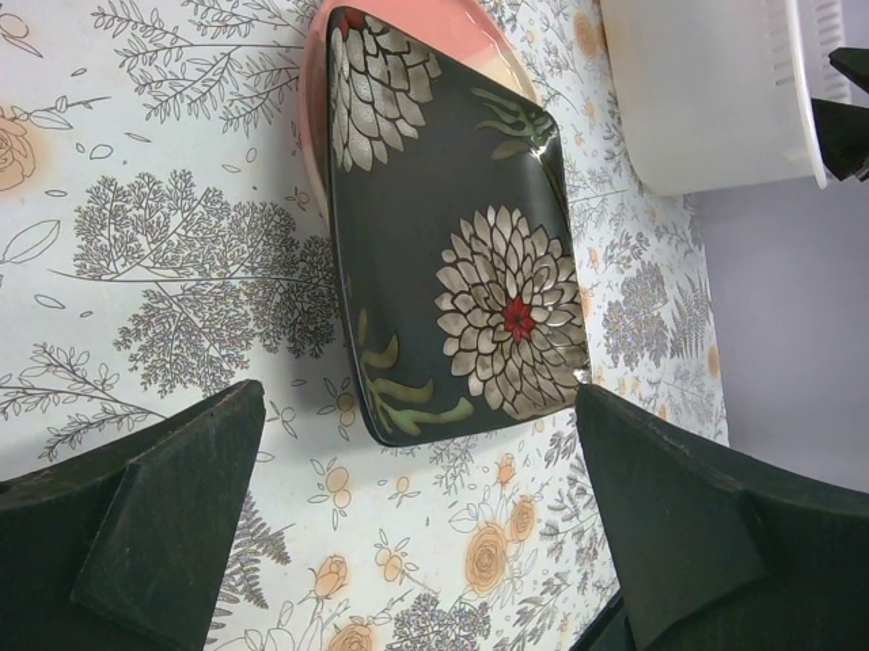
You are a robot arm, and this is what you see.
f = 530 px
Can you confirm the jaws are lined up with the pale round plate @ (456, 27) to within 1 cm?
no
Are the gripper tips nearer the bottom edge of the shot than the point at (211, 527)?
No.
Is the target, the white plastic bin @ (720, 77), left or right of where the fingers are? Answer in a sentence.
In this image, the white plastic bin @ (720, 77) sits on the gripper's right.
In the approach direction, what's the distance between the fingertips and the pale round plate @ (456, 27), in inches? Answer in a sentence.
Measured along the approach axis, the fingertips are short of the pale round plate @ (456, 27) by 10.6 in.
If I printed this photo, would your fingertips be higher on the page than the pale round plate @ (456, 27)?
No.
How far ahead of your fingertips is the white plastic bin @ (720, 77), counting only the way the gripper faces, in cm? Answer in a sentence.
The axial distance from the jaws to the white plastic bin @ (720, 77) is 33.3 cm.
